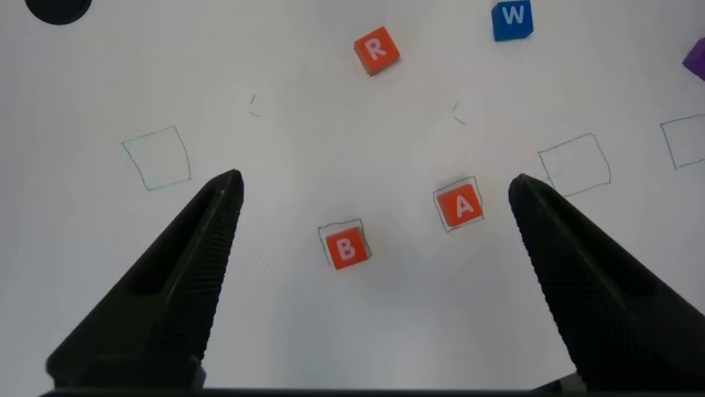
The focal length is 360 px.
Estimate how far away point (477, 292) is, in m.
0.33
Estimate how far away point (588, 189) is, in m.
0.33
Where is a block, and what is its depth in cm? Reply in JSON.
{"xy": [376, 49], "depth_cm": 30.8}
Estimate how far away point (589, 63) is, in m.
0.33
